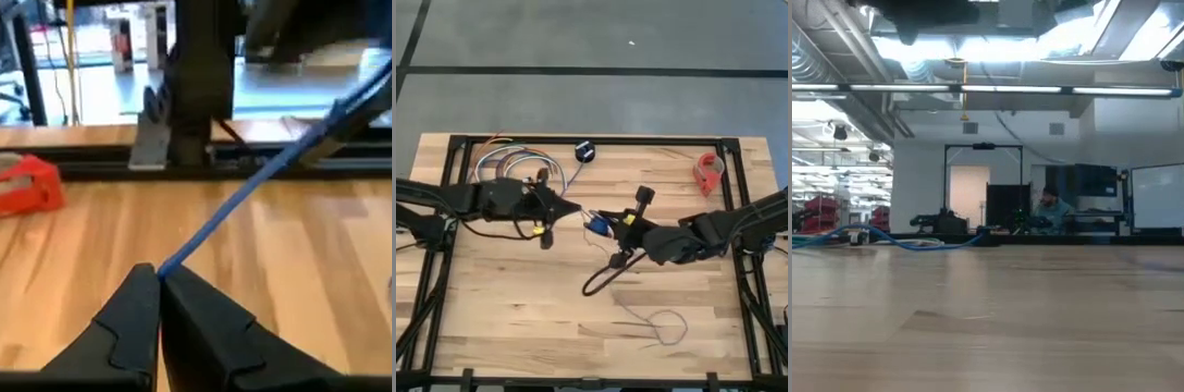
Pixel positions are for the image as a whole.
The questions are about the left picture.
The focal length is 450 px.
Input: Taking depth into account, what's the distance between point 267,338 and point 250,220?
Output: A string stretched from point 267,338 to point 250,220 would measure 19.9 in.
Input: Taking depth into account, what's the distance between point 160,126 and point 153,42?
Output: A string stretched from point 160,126 to point 153,42 would measure 111.9 in.
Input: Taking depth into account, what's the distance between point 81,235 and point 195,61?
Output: A string stretched from point 81,235 to point 195,61 would measure 9.8 in.
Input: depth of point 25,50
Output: The camera sees point 25,50 at a depth of 85.8 in.
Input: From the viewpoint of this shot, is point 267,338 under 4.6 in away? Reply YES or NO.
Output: YES
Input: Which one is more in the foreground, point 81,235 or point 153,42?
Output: Checking point 81,235 against point 153,42, the one with less depth is point 81,235.
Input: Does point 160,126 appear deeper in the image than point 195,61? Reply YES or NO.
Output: YES
